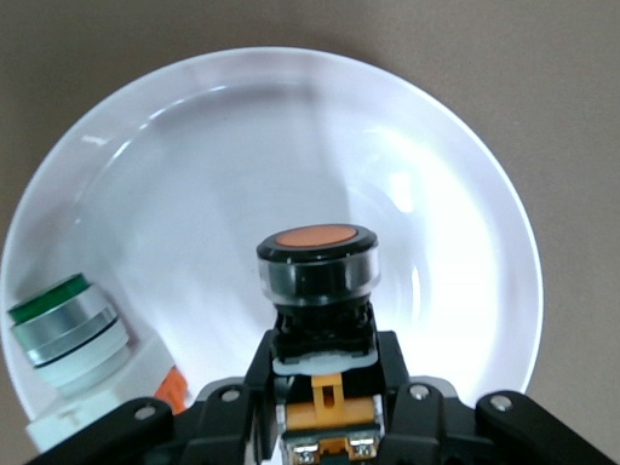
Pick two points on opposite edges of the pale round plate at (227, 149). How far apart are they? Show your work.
Real size ~ 17.1 cm
Edge pixels: (7, 237), (526, 219)
Size in the image = sqrt((526 - 7)**2 + (237 - 219)**2) = 519 px
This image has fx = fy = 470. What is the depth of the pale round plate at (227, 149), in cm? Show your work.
Distance = focal length * real size / size in the image = 470 * 17.1 / 519 = 15.5 cm
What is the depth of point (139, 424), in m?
0.104
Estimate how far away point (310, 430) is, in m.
0.127
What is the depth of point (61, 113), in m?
0.162
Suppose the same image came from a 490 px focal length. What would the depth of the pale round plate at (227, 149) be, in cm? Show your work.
Distance = focal length * real size / size in the image = 490 * 17.1 / 519 = 16.1 cm
